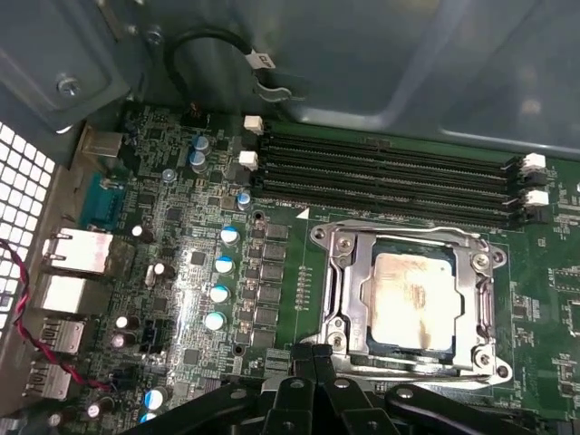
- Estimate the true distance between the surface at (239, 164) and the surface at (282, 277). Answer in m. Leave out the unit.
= 0.062
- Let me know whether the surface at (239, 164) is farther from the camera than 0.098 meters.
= Yep
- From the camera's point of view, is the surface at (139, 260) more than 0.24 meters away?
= Nope
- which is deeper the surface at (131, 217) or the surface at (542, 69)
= surface at (131, 217)
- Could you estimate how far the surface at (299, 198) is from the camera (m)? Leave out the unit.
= 0.187
